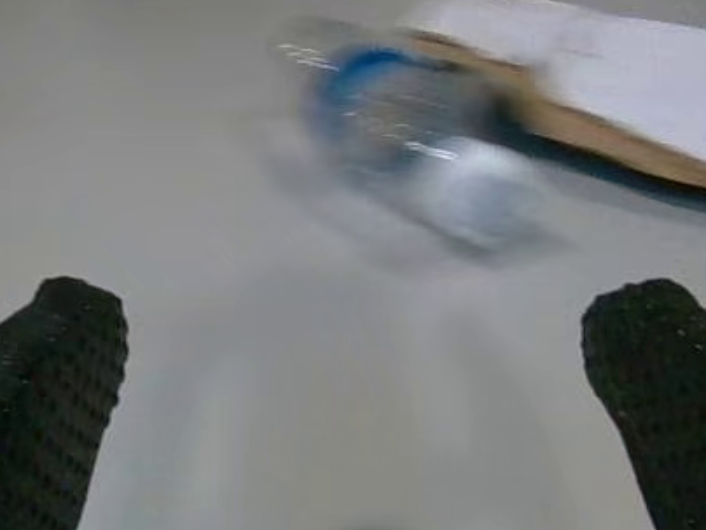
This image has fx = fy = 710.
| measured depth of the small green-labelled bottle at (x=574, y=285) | no small green-labelled bottle visible |
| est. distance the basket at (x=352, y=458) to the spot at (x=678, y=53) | basket not found |
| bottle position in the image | (x=408, y=126) |
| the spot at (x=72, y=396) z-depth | 80 mm |
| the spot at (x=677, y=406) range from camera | 83 mm |
